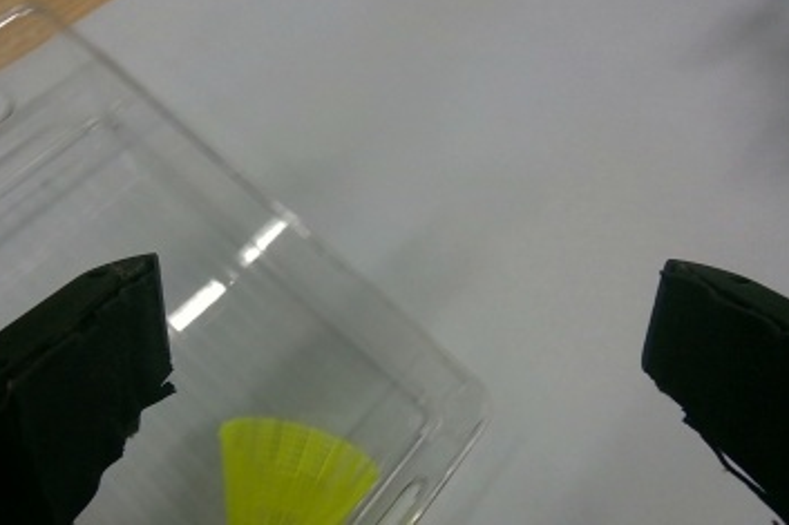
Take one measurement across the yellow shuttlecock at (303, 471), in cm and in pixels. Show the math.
Actual span ≈ 7.0 cm
Endpoints: (224, 471), (378, 471)
Span in pixels = 378 − 224 = 154 px
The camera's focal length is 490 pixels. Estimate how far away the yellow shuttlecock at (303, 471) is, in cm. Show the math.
Distance = focal length × actual span / span in pixels = 490 × 7.0 / 154 = 22.3 cm
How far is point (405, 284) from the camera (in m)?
0.257
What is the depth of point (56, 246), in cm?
25.0
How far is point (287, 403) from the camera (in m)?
0.232
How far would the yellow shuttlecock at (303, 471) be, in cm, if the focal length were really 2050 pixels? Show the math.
Distance = focal length × actual span / span in pixels = 2050 × 7.0 / 154 = 93.2 cm
